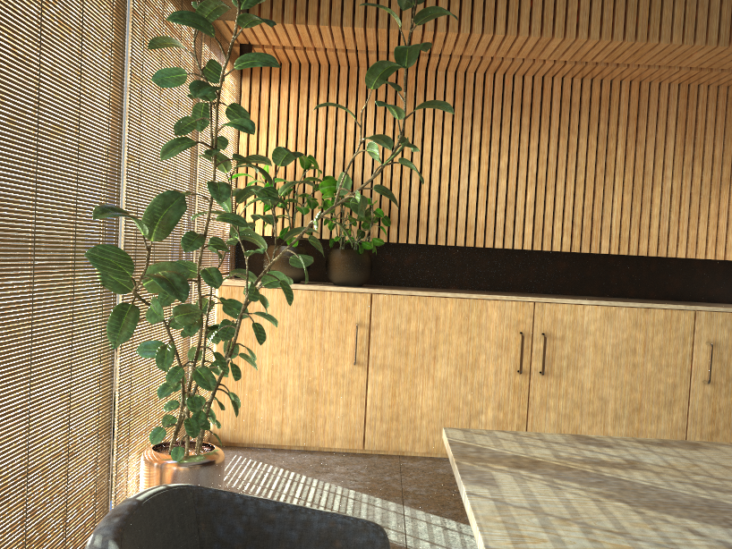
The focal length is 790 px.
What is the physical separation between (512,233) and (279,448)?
2.57 meters

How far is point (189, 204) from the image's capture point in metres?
5.09

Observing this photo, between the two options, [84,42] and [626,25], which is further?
[626,25]

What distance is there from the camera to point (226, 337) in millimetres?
4238

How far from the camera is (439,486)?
5266 mm

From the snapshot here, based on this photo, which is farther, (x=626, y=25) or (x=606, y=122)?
(x=606, y=122)

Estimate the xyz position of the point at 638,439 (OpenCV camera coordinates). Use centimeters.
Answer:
(95, 58, 274)

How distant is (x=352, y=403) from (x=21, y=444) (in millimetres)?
3410

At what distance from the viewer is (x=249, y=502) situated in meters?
2.00

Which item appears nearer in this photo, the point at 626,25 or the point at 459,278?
the point at 626,25

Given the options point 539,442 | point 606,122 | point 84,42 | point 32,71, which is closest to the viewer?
point 539,442

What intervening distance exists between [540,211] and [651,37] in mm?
1676

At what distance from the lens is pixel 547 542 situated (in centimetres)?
167

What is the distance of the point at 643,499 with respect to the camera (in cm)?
202

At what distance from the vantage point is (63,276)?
314 centimetres

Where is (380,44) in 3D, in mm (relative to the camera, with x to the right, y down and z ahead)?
(108, -1676, 5829)

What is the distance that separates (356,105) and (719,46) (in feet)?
9.32

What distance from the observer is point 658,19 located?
5.39 meters

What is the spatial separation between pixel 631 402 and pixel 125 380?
382cm

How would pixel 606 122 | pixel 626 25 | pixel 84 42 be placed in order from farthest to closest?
1. pixel 606 122
2. pixel 626 25
3. pixel 84 42

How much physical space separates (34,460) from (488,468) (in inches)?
68.5

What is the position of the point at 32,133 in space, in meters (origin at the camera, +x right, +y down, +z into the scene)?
(-1.17, -0.50, 2.83)

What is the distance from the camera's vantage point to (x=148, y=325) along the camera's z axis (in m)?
4.32
